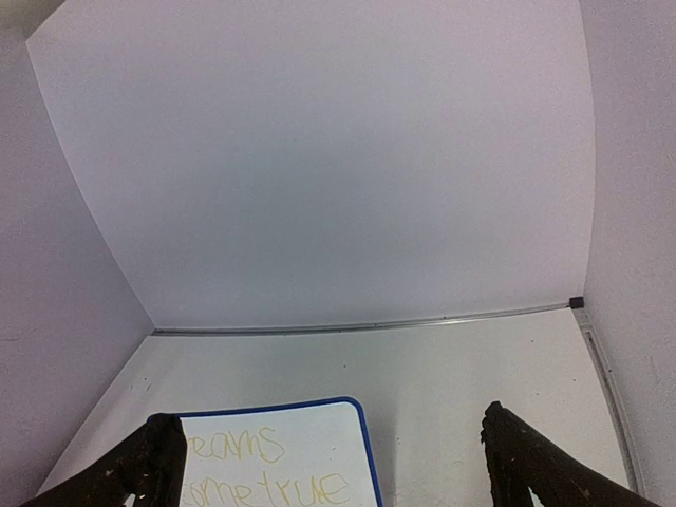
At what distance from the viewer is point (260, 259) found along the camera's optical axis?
30.74 inches

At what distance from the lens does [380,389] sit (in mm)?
620

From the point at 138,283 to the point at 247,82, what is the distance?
67.4 cm

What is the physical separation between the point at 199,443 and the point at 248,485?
0.09 metres

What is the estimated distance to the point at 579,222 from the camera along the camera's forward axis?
0.56 m

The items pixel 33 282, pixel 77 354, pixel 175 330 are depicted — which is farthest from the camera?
pixel 175 330

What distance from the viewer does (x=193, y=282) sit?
880mm

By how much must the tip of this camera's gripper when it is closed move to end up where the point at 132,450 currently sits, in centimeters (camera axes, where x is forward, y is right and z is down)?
(-2.4, -4.9, -0.5)

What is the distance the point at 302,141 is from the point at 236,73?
16.9 cm

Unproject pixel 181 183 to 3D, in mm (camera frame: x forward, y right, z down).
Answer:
(716, -314, -153)

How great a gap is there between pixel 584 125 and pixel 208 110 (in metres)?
0.65

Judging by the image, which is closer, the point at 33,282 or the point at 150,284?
the point at 33,282

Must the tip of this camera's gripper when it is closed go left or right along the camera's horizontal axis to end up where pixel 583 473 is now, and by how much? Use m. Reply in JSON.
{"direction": "right", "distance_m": 0.051}

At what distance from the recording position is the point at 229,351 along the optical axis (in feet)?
2.72

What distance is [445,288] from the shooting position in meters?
0.71

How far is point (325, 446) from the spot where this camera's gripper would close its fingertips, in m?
0.34

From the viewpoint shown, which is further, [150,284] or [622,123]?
[150,284]

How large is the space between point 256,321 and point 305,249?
0.28 m

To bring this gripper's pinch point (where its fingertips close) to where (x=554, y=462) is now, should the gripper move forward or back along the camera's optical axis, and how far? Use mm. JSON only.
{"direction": "back", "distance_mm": 33}

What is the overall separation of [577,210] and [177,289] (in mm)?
941

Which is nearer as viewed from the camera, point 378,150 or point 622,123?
point 622,123

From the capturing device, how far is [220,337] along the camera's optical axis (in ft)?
2.90

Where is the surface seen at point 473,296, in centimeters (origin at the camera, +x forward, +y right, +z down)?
(70.1, 29.4, 8.3)

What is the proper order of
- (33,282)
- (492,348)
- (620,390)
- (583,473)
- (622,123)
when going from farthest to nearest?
(33,282)
(492,348)
(620,390)
(622,123)
(583,473)

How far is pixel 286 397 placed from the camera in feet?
2.17

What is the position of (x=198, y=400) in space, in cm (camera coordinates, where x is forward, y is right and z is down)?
(70.6, -28.3, 31.2)

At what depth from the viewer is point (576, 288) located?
63.0 cm
